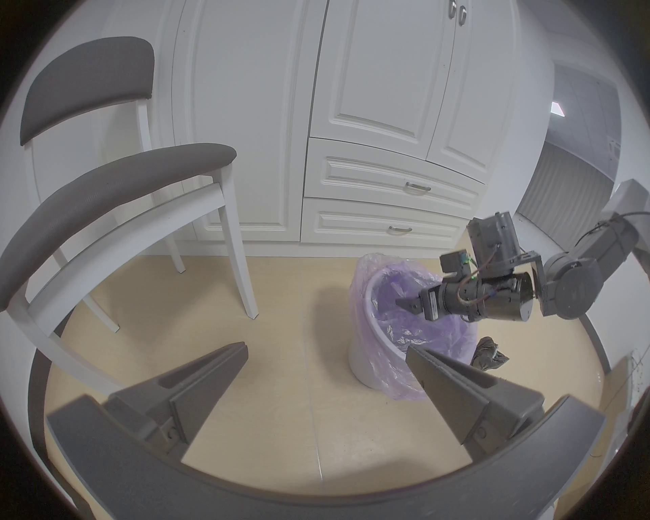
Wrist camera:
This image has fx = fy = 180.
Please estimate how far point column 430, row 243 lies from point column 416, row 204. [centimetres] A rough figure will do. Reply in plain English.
A string stretched from point column 430, row 243 to point column 416, row 204 would measure 26 cm.
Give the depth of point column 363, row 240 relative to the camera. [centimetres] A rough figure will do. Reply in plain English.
The distance between the lens and point column 363, row 240 is 70 cm.
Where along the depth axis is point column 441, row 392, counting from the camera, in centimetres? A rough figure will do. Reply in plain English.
Point column 441, row 392 appears at a camera distance of 6 cm.
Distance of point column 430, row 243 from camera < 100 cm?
yes
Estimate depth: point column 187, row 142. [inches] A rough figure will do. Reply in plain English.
The range from the camera to point column 187, row 142 is 14 in.
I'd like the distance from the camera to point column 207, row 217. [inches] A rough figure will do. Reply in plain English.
The camera sees point column 207, row 217 at a depth of 21 in.
